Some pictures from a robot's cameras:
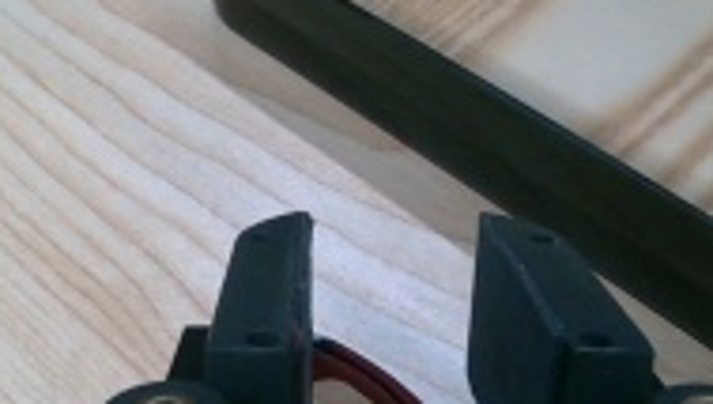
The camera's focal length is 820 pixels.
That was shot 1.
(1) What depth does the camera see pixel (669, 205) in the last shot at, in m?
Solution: 0.138
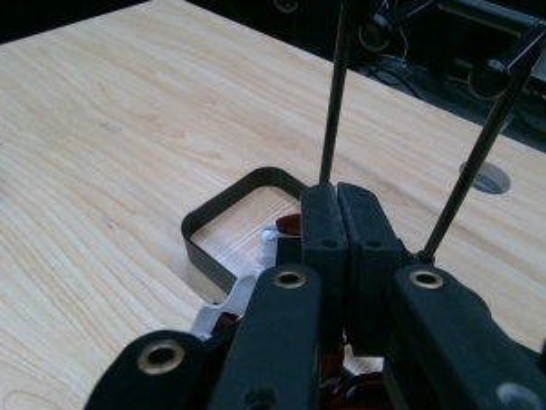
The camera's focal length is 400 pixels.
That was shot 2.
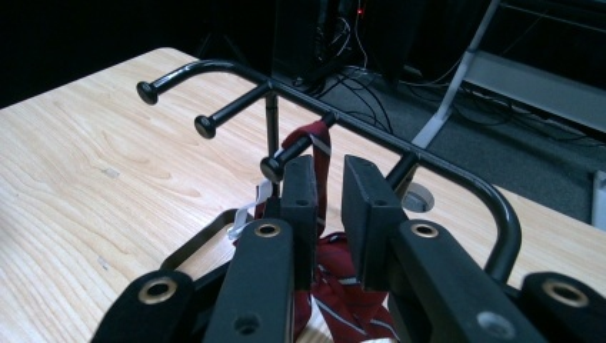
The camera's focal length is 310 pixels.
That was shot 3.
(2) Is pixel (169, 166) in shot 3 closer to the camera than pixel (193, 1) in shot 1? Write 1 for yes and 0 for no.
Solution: 0
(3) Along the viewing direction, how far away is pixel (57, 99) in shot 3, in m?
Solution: 0.471
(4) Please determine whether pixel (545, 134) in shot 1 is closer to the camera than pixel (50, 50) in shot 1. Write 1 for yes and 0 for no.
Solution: 1
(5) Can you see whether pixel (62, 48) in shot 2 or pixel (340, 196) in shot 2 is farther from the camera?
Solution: pixel (62, 48) in shot 2
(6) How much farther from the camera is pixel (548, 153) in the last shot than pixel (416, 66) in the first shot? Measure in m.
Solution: 1.318
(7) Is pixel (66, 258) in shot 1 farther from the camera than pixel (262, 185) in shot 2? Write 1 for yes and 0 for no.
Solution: 0
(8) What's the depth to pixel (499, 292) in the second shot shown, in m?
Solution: 0.279
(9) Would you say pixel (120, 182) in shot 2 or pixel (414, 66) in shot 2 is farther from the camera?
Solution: pixel (414, 66) in shot 2
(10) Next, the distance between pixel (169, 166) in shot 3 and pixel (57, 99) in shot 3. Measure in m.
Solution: 0.246
